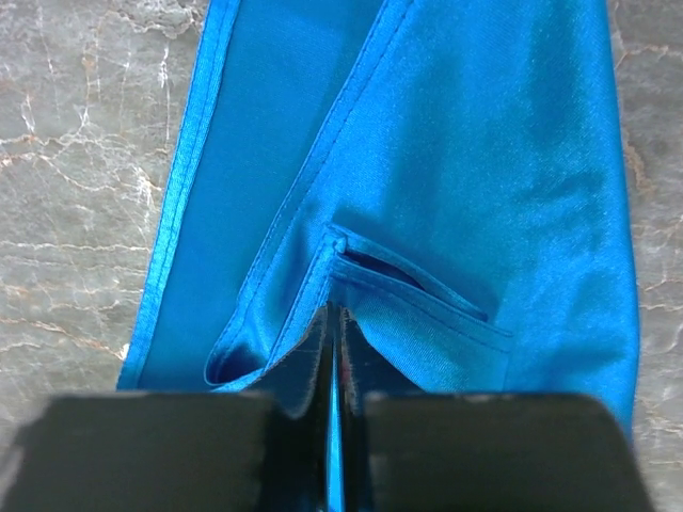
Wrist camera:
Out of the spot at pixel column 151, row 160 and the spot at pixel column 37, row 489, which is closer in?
The spot at pixel column 37, row 489
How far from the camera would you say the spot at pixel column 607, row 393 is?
~14.6 centimetres
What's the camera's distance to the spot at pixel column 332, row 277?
~14.5 centimetres
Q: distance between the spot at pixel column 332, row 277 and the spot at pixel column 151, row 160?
~7.5 centimetres
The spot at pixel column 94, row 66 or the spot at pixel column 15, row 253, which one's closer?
The spot at pixel column 94, row 66
